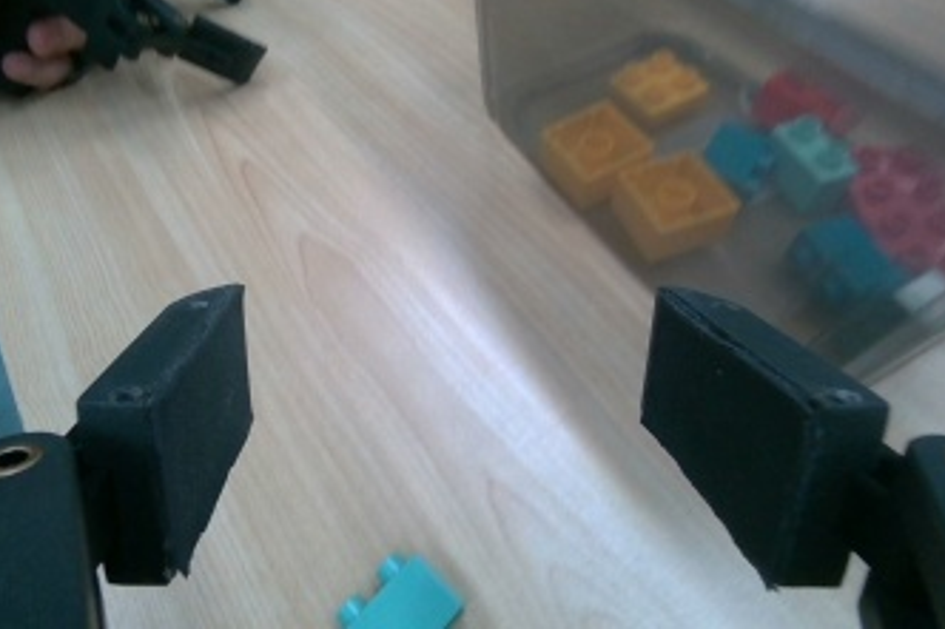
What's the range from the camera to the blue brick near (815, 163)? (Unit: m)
0.141m
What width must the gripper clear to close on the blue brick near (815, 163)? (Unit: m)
0.021m
